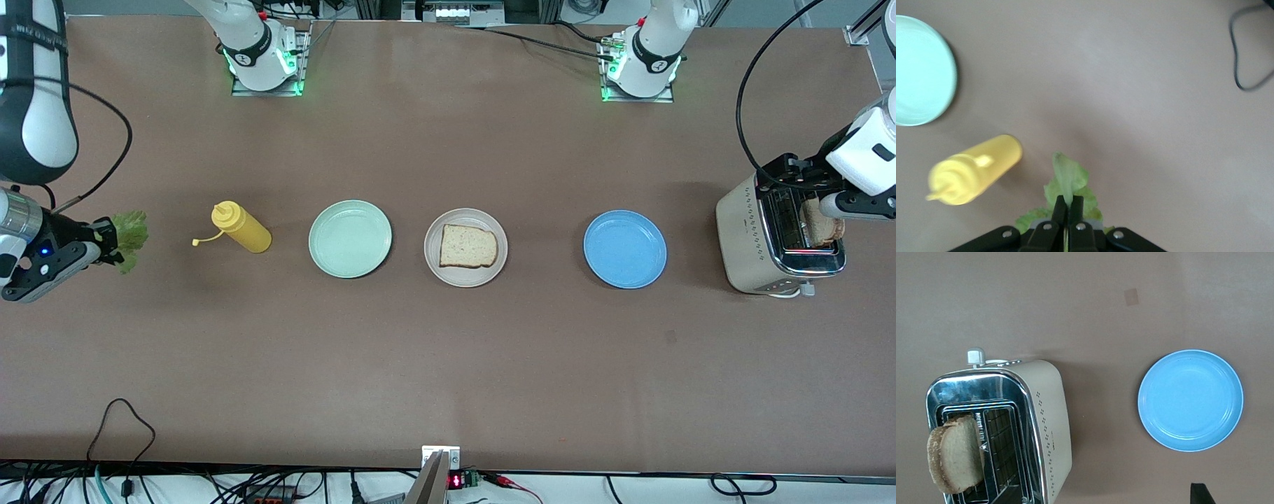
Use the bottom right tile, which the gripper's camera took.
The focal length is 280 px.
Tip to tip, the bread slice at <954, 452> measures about 9.8 centimeters.
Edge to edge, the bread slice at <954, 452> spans 6.9 centimeters.
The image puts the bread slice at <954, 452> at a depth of 37.1 centimeters.
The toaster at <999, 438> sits 41.9 centimeters from the camera.
